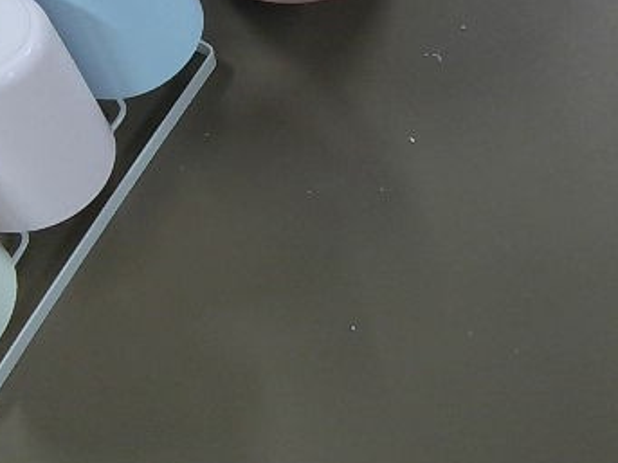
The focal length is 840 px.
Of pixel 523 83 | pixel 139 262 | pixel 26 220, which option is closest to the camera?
pixel 26 220

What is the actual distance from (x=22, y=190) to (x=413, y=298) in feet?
0.662

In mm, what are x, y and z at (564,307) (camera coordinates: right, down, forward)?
(132, 39, 433)

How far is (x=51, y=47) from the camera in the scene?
1.033 feet

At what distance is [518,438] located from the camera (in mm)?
413

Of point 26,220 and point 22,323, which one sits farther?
point 22,323

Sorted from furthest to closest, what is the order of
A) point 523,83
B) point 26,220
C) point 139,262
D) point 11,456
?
point 523,83, point 139,262, point 11,456, point 26,220

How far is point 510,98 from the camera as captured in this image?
47.0 centimetres

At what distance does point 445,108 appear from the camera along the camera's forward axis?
1.539ft

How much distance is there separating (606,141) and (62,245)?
0.987 feet

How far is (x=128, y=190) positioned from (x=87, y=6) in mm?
140

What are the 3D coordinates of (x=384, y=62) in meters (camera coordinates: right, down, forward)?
(0.044, -0.098, 0.479)

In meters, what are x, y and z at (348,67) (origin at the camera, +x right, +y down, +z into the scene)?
(0.023, -0.095, 0.478)

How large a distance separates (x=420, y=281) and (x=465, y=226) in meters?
0.040

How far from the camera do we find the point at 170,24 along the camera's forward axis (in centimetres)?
36.5

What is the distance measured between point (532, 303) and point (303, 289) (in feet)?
0.388

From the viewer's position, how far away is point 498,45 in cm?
48.1

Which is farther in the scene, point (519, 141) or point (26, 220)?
point (519, 141)

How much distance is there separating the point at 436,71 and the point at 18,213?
247 millimetres

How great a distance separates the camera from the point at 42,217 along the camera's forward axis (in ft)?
1.156

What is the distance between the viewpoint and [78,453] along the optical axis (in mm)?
415

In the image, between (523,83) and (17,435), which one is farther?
(523,83)

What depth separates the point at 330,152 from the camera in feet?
1.515
